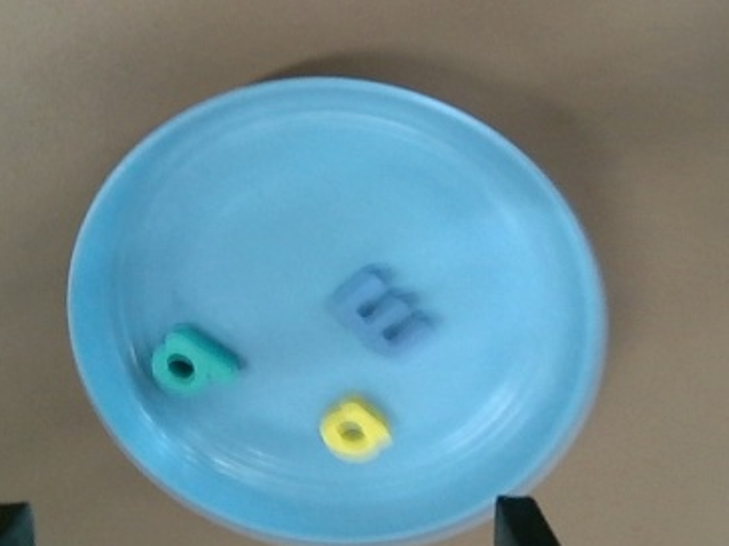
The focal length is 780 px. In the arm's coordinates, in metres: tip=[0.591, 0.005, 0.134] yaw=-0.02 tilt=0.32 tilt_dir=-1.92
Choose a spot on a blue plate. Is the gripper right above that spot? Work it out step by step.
Blue plate: at (348, 239)
Spot straight below the gripper: (329, 239)
Gap right in the image ≈ 0.007 m
Gap up in the image ≈ 0.000 m
Image right, in the arm's axes = (cos(yaw), sin(yaw)) = (cos(-0.02), sin(-0.02)) = (1.000, -0.020)
Image up, in the arm's axes = (-sin(yaw), cos(yaw)) = (0.020, 1.000)
Move = gap right × image right + gap up × image up = 0.007 × (1.000, -0.020) + 0.000 × (0.020, 1.000) = (0.007, 0.000) m
Target = tip + move = (0.591, 0.005) + (0.007, 0.000) = (0.598, 0.005) m
Length of the move = √(0.007² + 0.000²) = 0.007 m
Lined up (within 0.02 m)? 0.007 < 0.02, so yes
